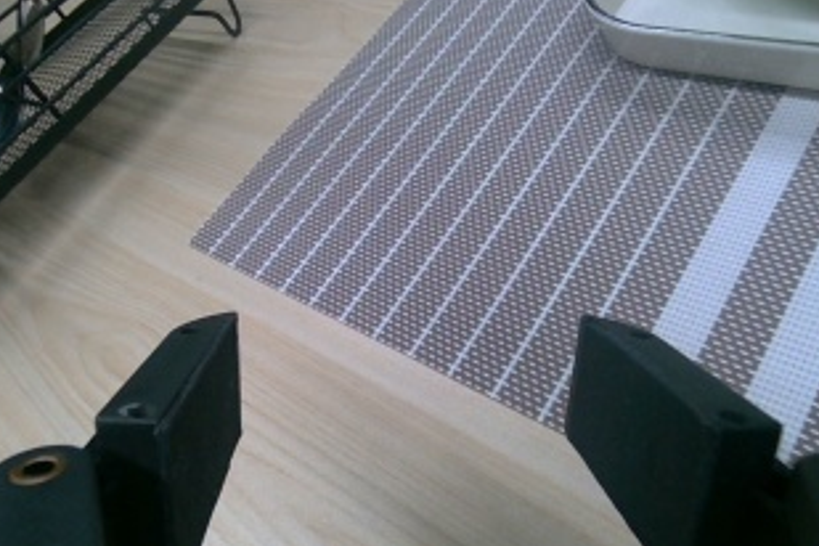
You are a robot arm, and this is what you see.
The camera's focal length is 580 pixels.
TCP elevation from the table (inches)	1.6
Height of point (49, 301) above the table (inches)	0.0
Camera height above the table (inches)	5.4
